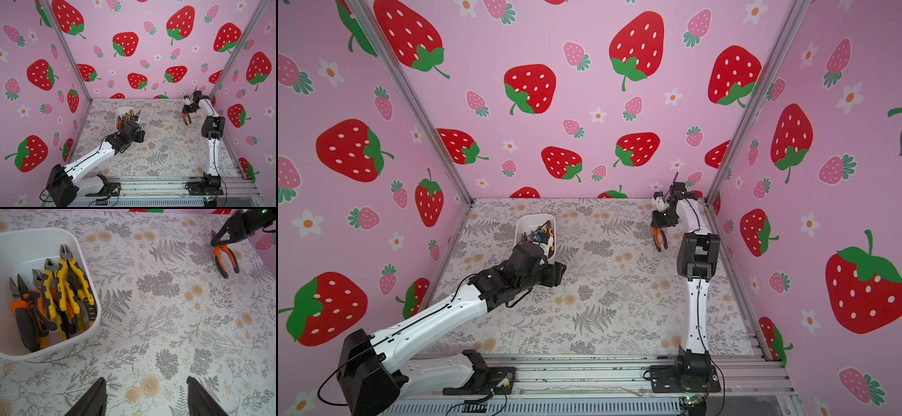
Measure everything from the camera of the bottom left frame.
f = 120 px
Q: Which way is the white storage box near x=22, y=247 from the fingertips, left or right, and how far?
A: Left by 26.8 cm
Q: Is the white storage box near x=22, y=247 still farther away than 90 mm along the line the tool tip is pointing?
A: Yep
